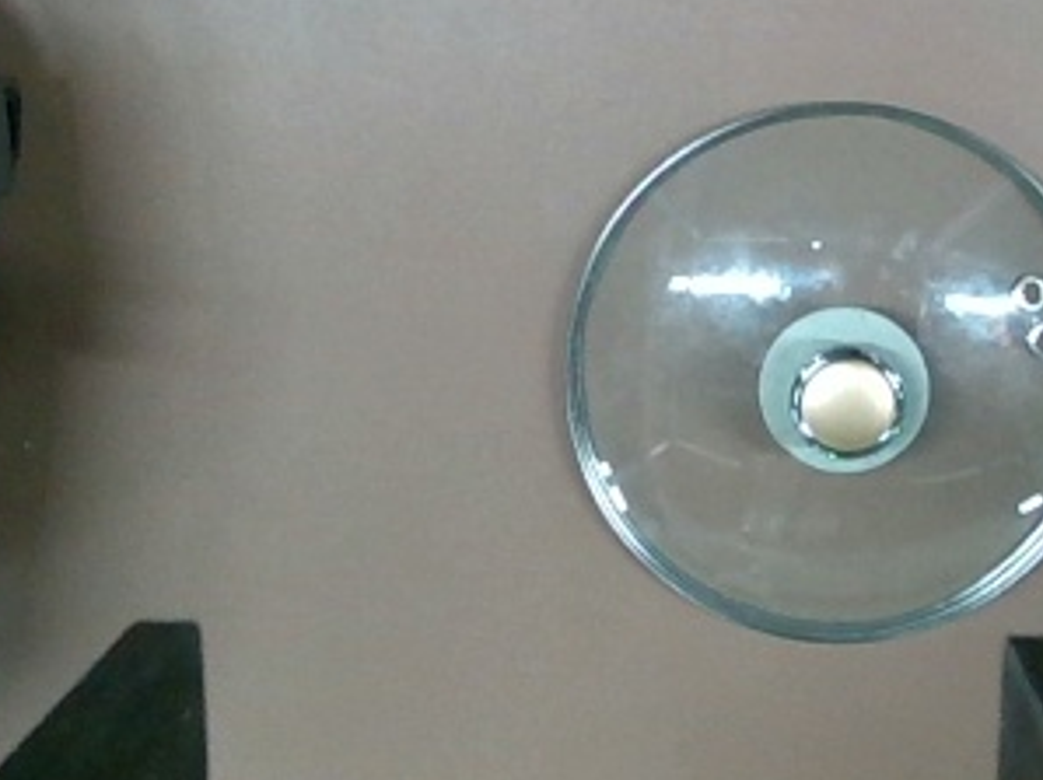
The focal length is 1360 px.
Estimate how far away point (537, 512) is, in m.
0.606
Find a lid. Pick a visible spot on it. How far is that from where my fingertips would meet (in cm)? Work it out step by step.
Where the fingertips would meet: at (604, 709), depth ≈ 16.4 cm
Lid: at (845, 323), depth ≈ 56.4 cm
Ahead = object depth − fingertip depth = 56.4 − 16.4 = 40.0 cm
Right of the fingertips ≈ 7.5 cm
Down from the fingertips ≈ -1.0 cm
Straight-line distance = √(ahead² + right² + down²) = √(40.0² + 7.5² + (-1.0)²) = 40.7 cm
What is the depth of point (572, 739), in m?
0.612
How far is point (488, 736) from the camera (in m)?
0.614
